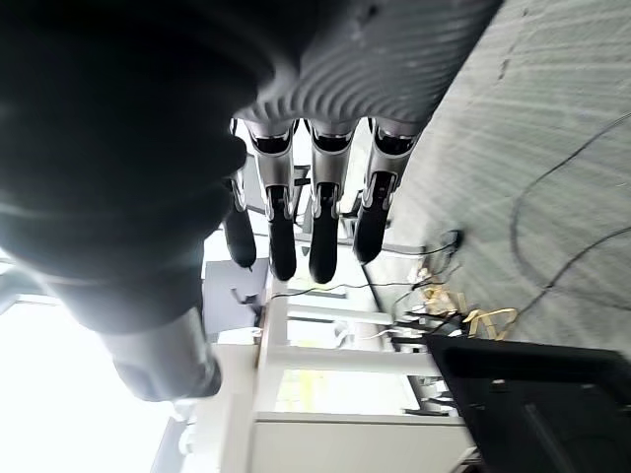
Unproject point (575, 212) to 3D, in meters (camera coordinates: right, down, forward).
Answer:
(0.680, -0.104, 0.773)

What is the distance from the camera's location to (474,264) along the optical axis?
3.574ft

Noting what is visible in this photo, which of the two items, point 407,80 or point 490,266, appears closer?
point 407,80

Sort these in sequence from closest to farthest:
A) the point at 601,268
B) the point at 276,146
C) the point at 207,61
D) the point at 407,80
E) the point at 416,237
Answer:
the point at 207,61 → the point at 407,80 → the point at 276,146 → the point at 601,268 → the point at 416,237

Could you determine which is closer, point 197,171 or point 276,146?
point 197,171

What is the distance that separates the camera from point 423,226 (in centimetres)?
144.8

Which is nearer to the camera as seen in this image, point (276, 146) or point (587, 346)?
point (276, 146)

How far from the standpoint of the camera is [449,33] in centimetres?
6.2

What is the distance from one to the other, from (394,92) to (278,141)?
53 mm

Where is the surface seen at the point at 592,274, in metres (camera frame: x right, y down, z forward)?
(0.667, 0.046, 0.713)

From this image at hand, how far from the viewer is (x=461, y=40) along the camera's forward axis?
0.065m

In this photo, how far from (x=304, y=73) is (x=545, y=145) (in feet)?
3.601

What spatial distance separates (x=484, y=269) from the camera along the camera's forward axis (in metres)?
1.037

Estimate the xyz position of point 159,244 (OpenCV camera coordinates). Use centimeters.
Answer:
(-2.8, -0.2, 6.2)

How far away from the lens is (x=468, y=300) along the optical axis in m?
1.093

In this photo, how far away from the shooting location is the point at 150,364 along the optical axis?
0.078 metres

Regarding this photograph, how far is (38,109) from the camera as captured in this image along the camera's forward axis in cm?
4.7

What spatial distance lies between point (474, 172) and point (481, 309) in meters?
0.501

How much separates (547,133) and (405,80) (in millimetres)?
1089

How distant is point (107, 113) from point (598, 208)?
0.987 meters

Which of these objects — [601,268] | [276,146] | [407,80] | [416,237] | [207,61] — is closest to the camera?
[207,61]

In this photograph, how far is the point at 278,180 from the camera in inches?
5.59

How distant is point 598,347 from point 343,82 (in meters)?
0.914
